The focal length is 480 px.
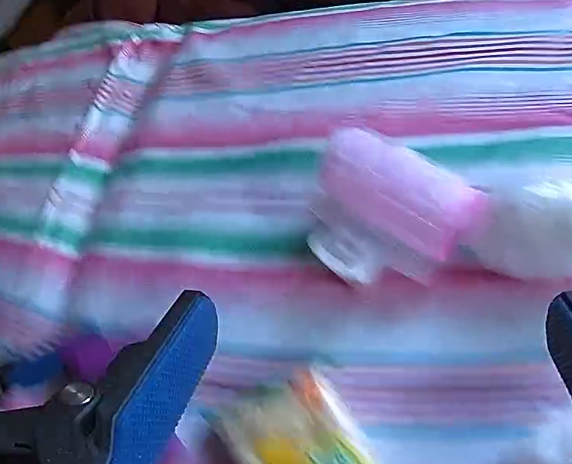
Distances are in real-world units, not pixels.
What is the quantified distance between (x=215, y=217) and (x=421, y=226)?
111 millimetres

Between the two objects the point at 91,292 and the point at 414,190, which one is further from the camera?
the point at 91,292

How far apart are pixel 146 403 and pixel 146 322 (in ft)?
0.49

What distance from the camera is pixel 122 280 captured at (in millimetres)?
249

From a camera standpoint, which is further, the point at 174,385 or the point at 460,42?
the point at 460,42

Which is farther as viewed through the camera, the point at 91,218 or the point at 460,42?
the point at 91,218

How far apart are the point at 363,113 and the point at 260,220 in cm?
7.7

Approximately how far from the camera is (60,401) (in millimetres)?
80

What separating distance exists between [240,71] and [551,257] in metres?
0.21

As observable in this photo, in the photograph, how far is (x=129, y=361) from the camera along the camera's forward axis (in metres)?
0.09

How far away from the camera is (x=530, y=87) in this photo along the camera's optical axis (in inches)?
8.37

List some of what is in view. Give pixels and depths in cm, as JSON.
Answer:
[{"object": "pink hair roller", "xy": [391, 202], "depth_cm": 18.3}, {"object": "white wad", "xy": [561, 229], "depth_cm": 15.2}]

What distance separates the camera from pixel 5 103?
406 millimetres

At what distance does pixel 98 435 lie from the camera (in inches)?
2.97

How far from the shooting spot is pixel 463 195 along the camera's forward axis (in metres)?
0.17

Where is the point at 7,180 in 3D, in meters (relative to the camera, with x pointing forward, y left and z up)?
(0.337, 0.228, 0.032)

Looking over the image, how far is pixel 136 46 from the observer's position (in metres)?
0.35

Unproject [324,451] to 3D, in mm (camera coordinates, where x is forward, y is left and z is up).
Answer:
(161, -11, -80)
